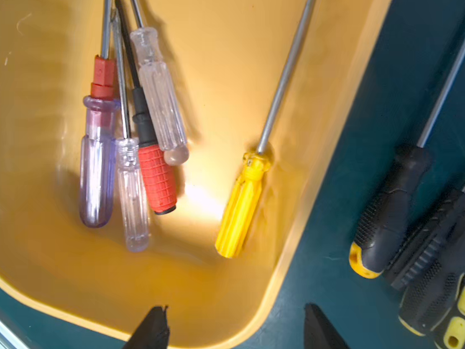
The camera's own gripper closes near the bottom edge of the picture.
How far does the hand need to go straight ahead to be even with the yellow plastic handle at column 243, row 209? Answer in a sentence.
The approach depth from the fingertips to the yellow plastic handle at column 243, row 209 is about 9.3cm.
